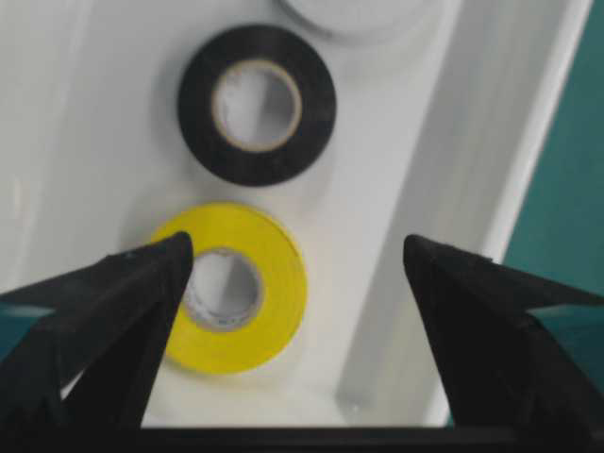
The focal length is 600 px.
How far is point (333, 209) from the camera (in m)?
0.274
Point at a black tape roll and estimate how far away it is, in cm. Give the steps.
Pixel: (265, 42)
Edge pixels: (256, 25), (256, 185)
Size in the image = 185 - 25 = 160 px
Physical size ≈ 6.6 cm
Depth = focal length · physical size / size in the image = 600 · 6.6 / 160 = 24.8 cm
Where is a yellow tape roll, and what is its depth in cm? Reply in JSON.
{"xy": [233, 226], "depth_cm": 24.9}
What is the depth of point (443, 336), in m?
0.141
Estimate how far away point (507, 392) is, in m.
0.120
